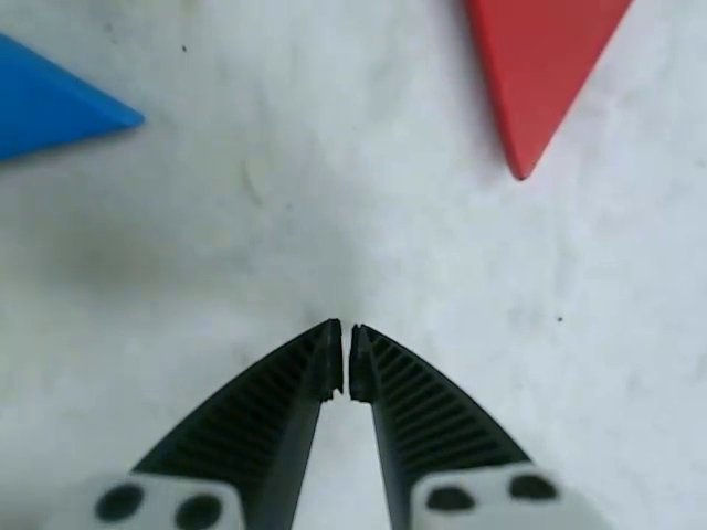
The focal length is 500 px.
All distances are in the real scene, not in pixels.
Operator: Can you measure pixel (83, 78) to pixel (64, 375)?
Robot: 8.8 cm
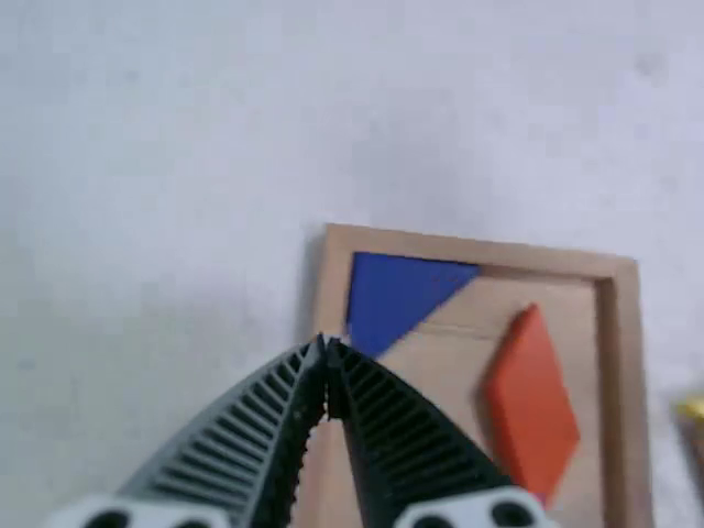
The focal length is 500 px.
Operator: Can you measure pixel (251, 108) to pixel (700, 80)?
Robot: 18.2 cm
